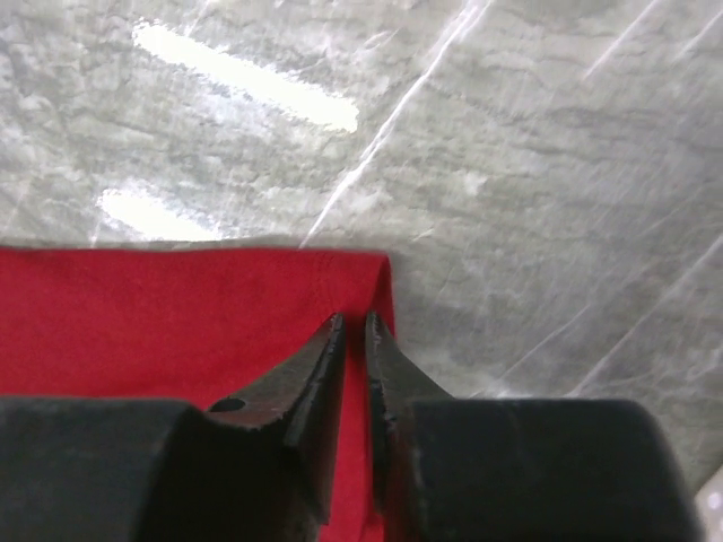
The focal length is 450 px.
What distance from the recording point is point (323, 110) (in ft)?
0.514

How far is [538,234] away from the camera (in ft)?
0.509

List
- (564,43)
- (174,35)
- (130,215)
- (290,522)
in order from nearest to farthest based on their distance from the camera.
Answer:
1. (290,522)
2. (564,43)
3. (174,35)
4. (130,215)

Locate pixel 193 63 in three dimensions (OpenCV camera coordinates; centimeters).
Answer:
(-6.4, -7.5, 16.0)

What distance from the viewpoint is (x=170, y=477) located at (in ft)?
0.114

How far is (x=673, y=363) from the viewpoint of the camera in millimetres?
159

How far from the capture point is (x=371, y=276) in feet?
0.535

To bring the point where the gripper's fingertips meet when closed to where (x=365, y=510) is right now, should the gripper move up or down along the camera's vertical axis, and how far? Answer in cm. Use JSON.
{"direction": "down", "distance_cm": 8.4}

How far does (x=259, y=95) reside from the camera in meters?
0.159

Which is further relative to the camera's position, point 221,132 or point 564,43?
point 221,132

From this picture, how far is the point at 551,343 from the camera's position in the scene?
0.541ft

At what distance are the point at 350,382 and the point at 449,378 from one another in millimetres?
41

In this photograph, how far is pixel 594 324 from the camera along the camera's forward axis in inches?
6.31

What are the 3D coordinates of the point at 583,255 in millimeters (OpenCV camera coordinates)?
(74, -5, 154)

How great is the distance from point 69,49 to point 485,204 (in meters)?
0.167

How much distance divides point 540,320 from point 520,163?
2.27 inches

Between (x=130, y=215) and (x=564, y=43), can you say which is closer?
(x=564, y=43)

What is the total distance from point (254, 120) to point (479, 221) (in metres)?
0.089

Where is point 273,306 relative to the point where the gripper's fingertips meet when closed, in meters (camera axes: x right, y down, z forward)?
(-0.031, -0.004, 0.018)

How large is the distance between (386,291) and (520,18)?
10.1 cm

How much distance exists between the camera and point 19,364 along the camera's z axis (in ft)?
0.658

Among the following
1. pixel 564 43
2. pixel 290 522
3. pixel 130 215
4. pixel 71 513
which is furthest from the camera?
pixel 130 215

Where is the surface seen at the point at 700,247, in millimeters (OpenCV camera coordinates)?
(111, -7, 147)

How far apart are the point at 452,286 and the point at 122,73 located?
0.148 metres

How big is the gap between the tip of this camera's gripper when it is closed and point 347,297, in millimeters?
14

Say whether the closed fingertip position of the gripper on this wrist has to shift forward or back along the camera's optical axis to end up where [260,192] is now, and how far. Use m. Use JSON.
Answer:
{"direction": "forward", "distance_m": 0.020}
